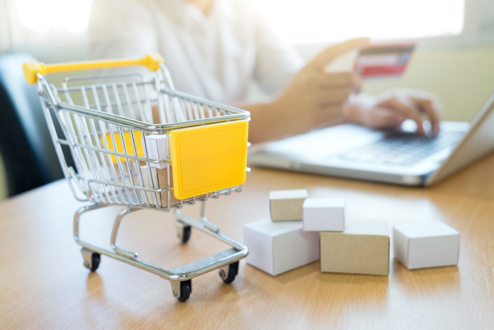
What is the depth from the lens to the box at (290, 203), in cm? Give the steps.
Edges: (269, 196), (307, 196)
Actual size across the view ≈ 2.4 cm
Size in the image = 307 − 269 = 38 px
Focal length ≈ 480 px
Depth = focal length × actual size / size in the image = 480 × 2.4 / 38 = 30.3 cm
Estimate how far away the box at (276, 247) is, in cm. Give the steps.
Edges: (243, 242), (319, 242)
Actual size across the view ≈ 4.5 cm
Size in the image = 319 − 243 = 76 px
Depth = focal length × actual size / size in the image = 480 × 4.5 / 76 = 28.4 cm
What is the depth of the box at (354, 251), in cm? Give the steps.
Edges: (319, 247), (390, 247)
Actual size across the view ≈ 4.0 cm
Size in the image = 390 − 319 = 71 px
Depth = focal length × actual size / size in the image = 480 × 4.0 / 71 = 27.0 cm
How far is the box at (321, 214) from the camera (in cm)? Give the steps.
Edges: (302, 214), (344, 214)
Actual size across the view ≈ 2.4 cm
Size in the image = 344 − 302 = 42 px
Depth = focal length × actual size / size in the image = 480 × 2.4 / 42 = 27.4 cm
